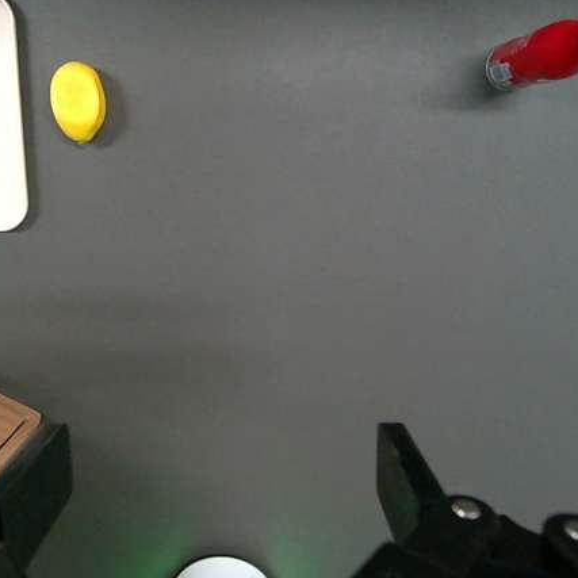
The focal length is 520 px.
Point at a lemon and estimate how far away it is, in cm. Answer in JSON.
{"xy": [77, 100], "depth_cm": 56.2}
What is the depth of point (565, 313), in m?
0.646
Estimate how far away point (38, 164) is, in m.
0.611
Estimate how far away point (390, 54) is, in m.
0.584
